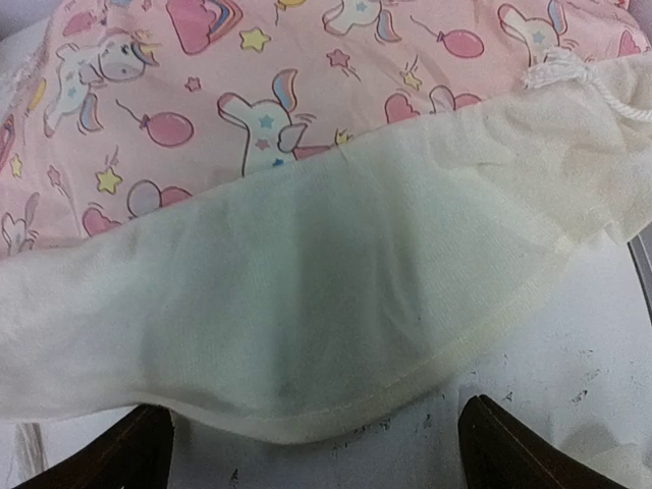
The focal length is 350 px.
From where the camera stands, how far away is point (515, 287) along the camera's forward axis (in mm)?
117

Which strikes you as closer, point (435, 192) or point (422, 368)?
point (422, 368)

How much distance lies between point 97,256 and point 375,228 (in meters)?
0.112

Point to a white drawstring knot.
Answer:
(559, 74)

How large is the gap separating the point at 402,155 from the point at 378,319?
2.73 inches

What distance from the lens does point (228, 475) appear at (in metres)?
0.091

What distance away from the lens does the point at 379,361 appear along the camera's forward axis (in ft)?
0.352

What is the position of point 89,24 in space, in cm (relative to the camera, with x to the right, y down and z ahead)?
(-11.1, -10.7, 12.1)

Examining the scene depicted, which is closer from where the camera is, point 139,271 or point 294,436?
point 294,436

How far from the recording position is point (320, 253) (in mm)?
126

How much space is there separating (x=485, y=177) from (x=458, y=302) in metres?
0.059

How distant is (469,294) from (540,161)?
80 mm

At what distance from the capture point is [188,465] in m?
0.092

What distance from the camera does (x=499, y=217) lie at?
0.430 ft

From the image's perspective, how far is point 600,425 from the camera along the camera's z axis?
8.7 cm

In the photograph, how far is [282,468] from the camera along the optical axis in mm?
92

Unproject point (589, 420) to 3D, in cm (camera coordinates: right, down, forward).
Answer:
(9.8, 6.3, 8.9)
